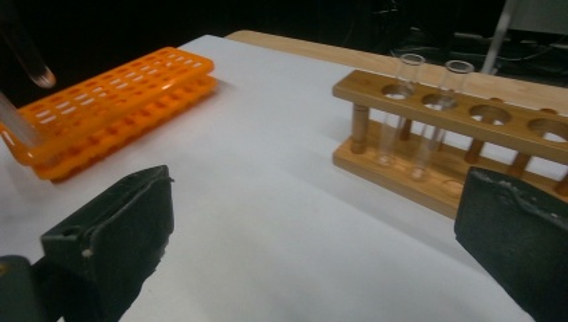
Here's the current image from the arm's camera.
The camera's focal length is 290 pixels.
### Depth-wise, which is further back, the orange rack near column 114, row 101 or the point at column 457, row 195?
The orange rack near column 114, row 101

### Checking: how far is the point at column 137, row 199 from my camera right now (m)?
Roughly 0.068 metres

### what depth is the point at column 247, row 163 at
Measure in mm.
Roughly 303 millimetres

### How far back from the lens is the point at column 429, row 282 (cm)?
Roughly 19.1 centimetres

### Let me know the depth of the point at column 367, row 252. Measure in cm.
Roughly 21.3 centimetres

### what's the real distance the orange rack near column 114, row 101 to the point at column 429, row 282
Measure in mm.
Roughly 365 millimetres

